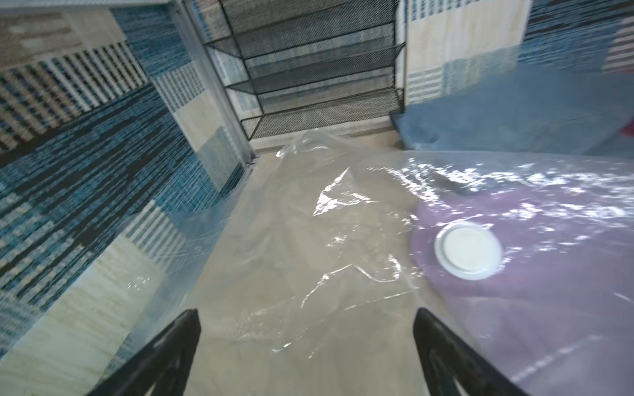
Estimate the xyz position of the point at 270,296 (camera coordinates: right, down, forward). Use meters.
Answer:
(-0.053, 0.128, 0.294)

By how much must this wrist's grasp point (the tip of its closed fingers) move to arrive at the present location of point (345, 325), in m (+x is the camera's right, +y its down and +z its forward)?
(0.038, 0.086, 0.149)

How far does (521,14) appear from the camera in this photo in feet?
1.282

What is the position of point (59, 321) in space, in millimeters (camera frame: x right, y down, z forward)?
(-287, 137, 252)

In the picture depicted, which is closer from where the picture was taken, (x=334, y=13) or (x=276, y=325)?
(x=276, y=325)

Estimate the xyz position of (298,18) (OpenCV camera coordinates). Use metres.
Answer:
(-0.025, -0.321, 0.434)

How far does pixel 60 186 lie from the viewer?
0.863 ft

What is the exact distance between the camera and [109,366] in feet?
0.955

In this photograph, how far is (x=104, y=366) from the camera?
11.29 inches

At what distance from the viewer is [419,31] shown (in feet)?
1.402

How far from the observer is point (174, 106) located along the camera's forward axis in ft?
1.404

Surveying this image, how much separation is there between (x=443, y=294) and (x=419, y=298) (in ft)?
0.082

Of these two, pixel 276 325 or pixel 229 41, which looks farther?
pixel 229 41

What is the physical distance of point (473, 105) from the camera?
36.7 centimetres

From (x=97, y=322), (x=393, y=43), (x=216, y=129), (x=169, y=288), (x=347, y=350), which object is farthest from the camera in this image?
(x=216, y=129)

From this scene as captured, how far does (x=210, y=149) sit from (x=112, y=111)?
0.196 metres

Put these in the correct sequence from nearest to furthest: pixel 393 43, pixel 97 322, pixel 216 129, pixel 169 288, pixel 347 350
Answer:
pixel 347 350 → pixel 97 322 → pixel 169 288 → pixel 393 43 → pixel 216 129

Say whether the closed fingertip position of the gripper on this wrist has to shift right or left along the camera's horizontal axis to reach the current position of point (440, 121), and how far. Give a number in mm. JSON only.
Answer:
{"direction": "right", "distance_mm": 212}

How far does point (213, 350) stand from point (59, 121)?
1.045 feet

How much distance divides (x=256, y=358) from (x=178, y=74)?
48.7 cm

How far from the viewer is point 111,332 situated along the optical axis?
0.975 ft

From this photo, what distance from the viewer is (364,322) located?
9.48 inches

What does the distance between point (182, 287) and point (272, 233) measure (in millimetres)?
160

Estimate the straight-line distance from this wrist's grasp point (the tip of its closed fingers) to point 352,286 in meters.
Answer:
0.193

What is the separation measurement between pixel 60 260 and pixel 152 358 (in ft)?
1.006

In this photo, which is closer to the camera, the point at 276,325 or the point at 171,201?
the point at 276,325

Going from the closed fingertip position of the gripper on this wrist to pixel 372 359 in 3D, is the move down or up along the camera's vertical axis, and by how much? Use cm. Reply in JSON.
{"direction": "down", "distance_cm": 10.2}
